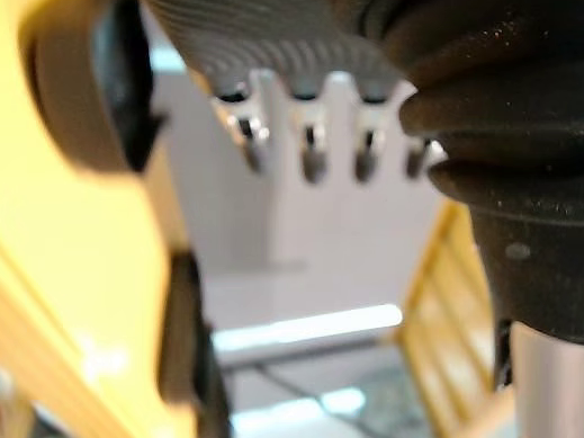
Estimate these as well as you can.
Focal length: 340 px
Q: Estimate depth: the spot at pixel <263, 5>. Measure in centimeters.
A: From the lens, the spot at pixel <263, 5> is about 8 cm away.
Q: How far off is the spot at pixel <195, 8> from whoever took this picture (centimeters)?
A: The distance between the lens and the spot at pixel <195, 8> is 9 cm.
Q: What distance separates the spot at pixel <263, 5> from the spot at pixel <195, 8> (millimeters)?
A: Measured in 3D, the distance from the spot at pixel <263, 5> to the spot at pixel <195, 8> is 17 mm.
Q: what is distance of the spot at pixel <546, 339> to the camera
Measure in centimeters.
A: The depth of the spot at pixel <546, 339> is 6 cm.
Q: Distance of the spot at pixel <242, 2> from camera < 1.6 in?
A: no
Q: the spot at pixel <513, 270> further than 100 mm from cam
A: no
